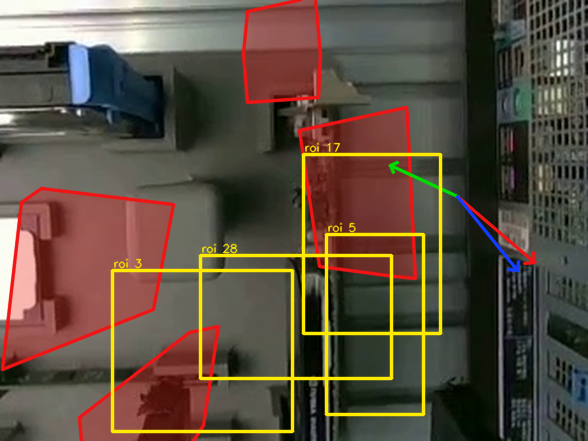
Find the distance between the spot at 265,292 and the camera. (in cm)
Maybe 35.5 cm.

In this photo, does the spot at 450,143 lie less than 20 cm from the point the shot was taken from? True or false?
False.

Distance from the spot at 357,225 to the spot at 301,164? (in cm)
Best guess: 4.3 cm.

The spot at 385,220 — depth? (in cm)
Estimated at 35.8 cm.

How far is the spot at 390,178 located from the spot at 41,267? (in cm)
~18.3 cm

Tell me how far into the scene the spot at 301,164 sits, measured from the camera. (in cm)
Roughly 35.0 cm from the viewpoint.

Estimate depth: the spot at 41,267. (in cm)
Looks like 34.5 cm.

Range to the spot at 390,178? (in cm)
It's about 35.6 cm away.

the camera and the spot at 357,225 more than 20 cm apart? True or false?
True.

